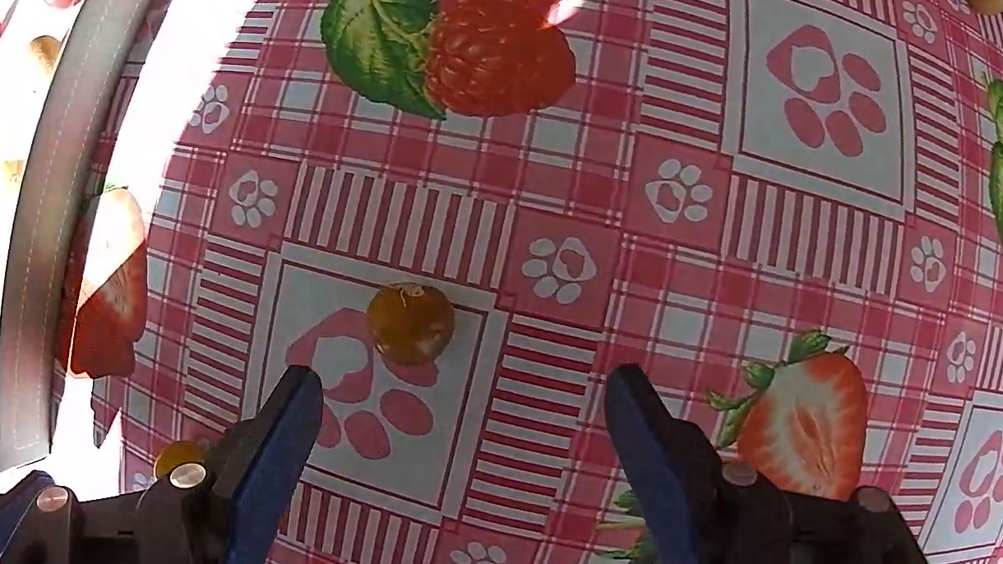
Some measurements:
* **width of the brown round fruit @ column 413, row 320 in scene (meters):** 0.02
